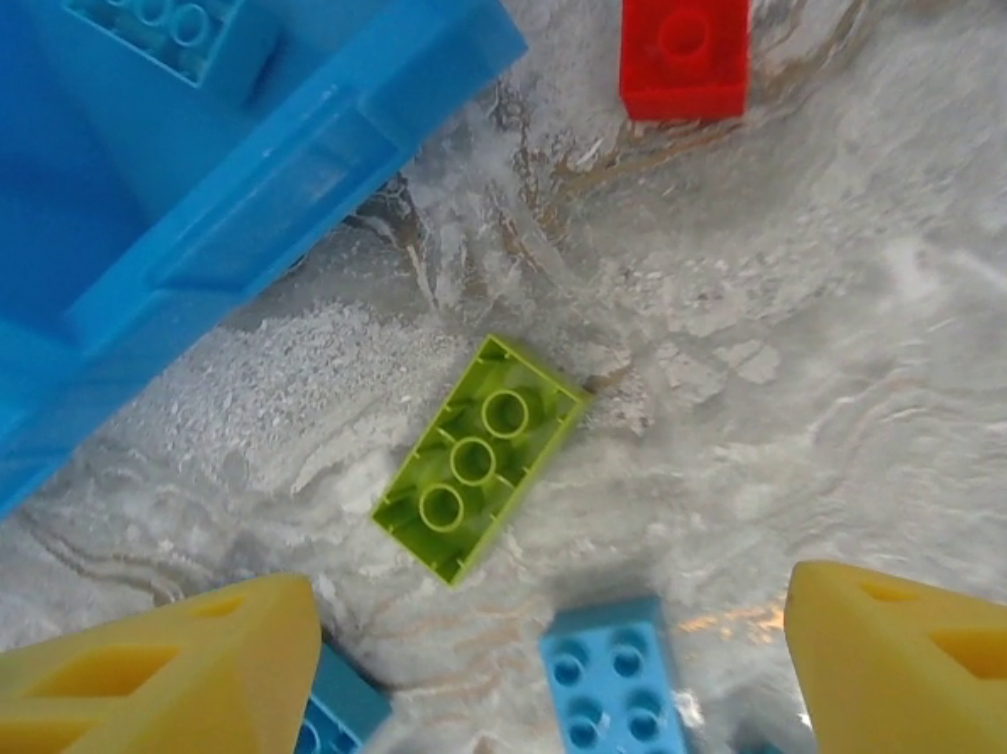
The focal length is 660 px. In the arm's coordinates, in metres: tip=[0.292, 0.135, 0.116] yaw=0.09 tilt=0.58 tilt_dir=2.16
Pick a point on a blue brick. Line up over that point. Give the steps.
Blue brick: at (613, 678)
Where the gripper would land: (653, 492)
Error right in the picture ≈ -0.009 m
Error up in the picture ≈ -0.045 m
Picture right, in the arm's axes = (cos(yaw), sin(yaw)) = (cos(0.09), sin(0.09)) = (0.996, 0.090)
Picture up, in the arm's axes = (-sin(yaw), cos(yaw)) = (-0.090, 0.996)
Move = error right × picture right + error up × picture up = -0.009 × (0.996, 0.090) + (-0.045) × (-0.090, 0.996) = (-0.005, -0.046) m
Target = tip + move = (0.292, 0.135) + (-0.005, -0.046) = (0.287, 0.089) m
Distance to move = √((-0.005)² + (-0.046)²) = 0.046 m
Lined up to begin with (within 0.02 m)? 0.046 ≥ 0.02, so no
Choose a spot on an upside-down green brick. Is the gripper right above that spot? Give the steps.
Upside-down green brick: at (479, 458)
Where the gripper would land: (653, 492)
Error right in the picture ≈ -0.046 m
Error up in the picture ≈ 0.010 m
Picture right, in the arm's axes = (cos(yaw), sin(yaw)) = (cos(0.09), sin(0.09)) = (0.996, 0.090)
Picture up, in the arm's axes = (-sin(yaw), cos(yaw)) = (-0.090, 0.996)
Move = error right × picture right + error up × picture up = -0.046 × (0.996, 0.090) + 0.010 × (-0.090, 0.996) = (-0.047, 0.006) m
Target = tip + move = (0.292, 0.135) + (-0.047, 0.006) = (0.245, 0.141) m
Distance to move = √((-0.047)² + 0.006²) = 0.047 m
Lined up (within 0.02 m)? 0.047 ≥ 0.02, so no
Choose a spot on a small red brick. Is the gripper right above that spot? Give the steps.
Small red brick: at (684, 41)
Where the gripper would land: (653, 492)
Error right in the picture ≈ 0.015 m
Error up in the picture ≈ 0.117 m
Picture right, in the arm's axes = (cos(yaw), sin(yaw)) = (cos(0.09), sin(0.09)) = (0.996, 0.090)
Picture up, in the arm's axes = (-sin(yaw), cos(yaw)) = (-0.090, 0.996)
Move = error right × picture right + error up × picture up = 0.015 × (0.996, 0.090) + 0.117 × (-0.090, 0.996) = (0.004, 0.118) m
Target = tip + move = (0.292, 0.135) + (0.004, 0.118) = (0.296, 0.253) m
Distance to move = √(0.004² + 0.118²) = 0.118 m
Lined up (within 0.02 m)? 0.118 ≥ 0.02, so no
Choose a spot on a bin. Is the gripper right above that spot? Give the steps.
Bin: at (254, 146)
Where the gripper would land: (653, 492)
Error right in the picture ≈ -0.084 m
Error up in the picture ≈ 0.089 m
Picture right, in the arm's axes = (cos(yaw), sin(yaw)) = (cos(0.09), sin(0.09)) = (0.996, 0.090)
Picture up, in the arm's axes = (-sin(yaw), cos(yaw)) = (-0.090, 0.996)
Move = error right × picture right + error up × picture up = -0.084 × (0.996, 0.090) + 0.089 × (-0.090, 0.996) = (-0.092, 0.081) m
Target = tip + move = (0.292, 0.135) + (-0.092, 0.081) = (0.200, 0.216) m
Distance to move = √((-0.092)² + 0.081²) = 0.123 m
Lined up (within 0.02 m)? 0.123 ≥ 0.02, so no
